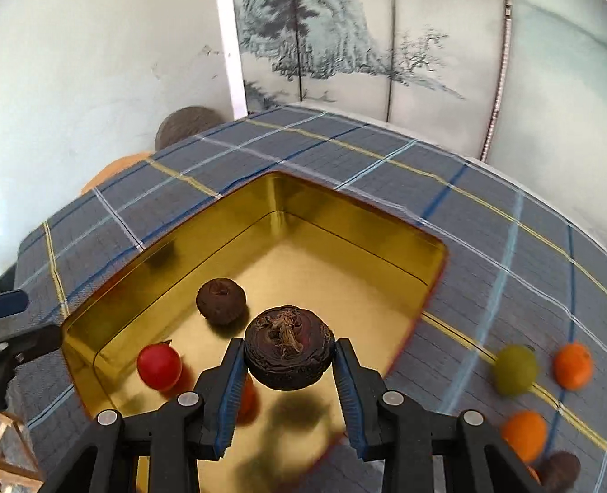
<question>How do the surface at <163, 132> and the surface at <74, 319> compare, which is closer to the camera?</question>
<answer>Pretty sure it's the surface at <74, 319>.</answer>
<question>Going by depth from the camera, is the surface at <74, 361> the nearer one relative to the surface at <295, 40>?</question>
<answer>Yes</answer>
<question>Find the depth of the surface at <309, 127>.</question>
<answer>Maybe 48.3 cm.</answer>
<question>i need the depth for the surface at <206, 438></question>
<answer>About 5.8 cm from the camera.</answer>
<question>Tell me the distance between the camera and the surface at <339, 488>.</question>
<answer>I'd say 11.1 cm.</answer>
<question>How far off is the surface at <295, 40> from the surface at <74, 361>?</question>
<answer>Around 144.3 cm, point to point.</answer>
